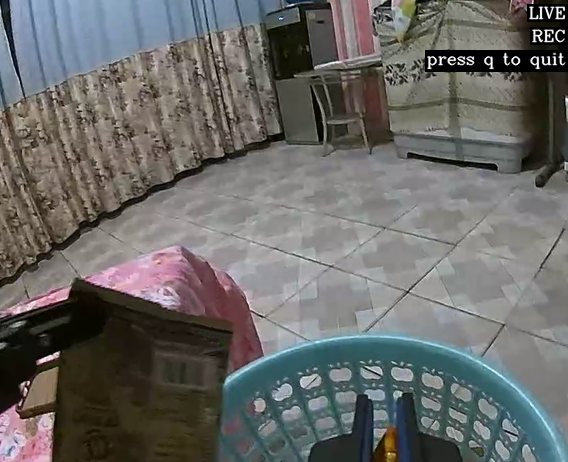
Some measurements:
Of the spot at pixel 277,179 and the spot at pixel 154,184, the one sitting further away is the spot at pixel 154,184.
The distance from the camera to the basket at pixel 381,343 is 27 centimetres.
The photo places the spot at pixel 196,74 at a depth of 273 centimetres.
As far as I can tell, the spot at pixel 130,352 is 17 centimetres from the camera.
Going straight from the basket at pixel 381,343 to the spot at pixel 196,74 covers 281 centimetres.
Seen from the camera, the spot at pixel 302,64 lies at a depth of 272 centimetres.
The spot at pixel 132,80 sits 247 centimetres from the camera.
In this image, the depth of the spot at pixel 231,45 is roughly 279 centimetres.
